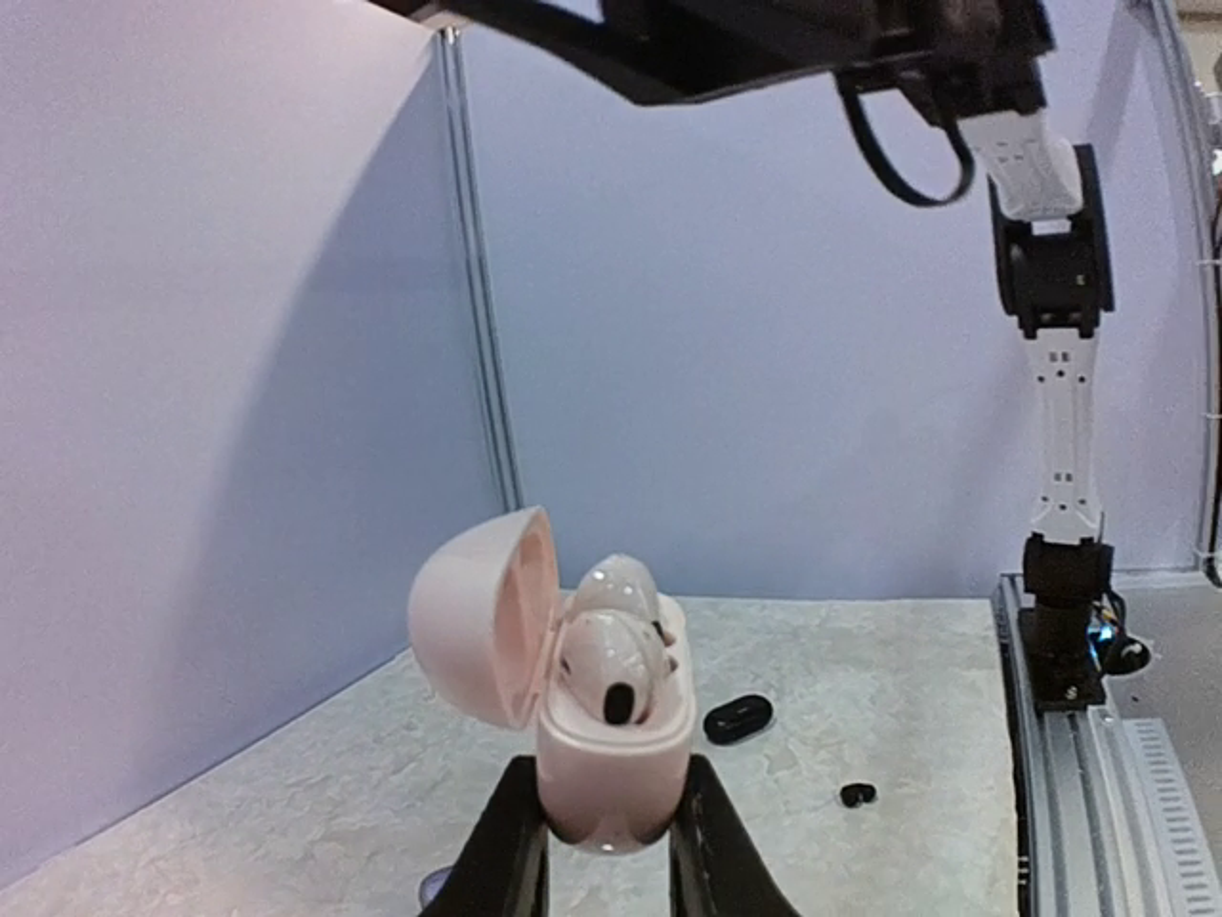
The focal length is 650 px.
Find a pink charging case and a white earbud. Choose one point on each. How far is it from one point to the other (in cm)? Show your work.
Pink charging case: at (485, 610), depth ~ 8.3 cm
White earbud: at (613, 654), depth ~ 8.1 cm
Offset across the image ~ 1.8 cm
Depth offset = 8.3 - 8.1 = 0.2 cm
Total distance = sqrt(offset across the image**2 + depth offset**2) = sqrt(1.8**2 + 0.2**2) = 1.8 cm
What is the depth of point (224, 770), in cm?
52.4
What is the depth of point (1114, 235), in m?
0.575
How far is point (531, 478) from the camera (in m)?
1.040
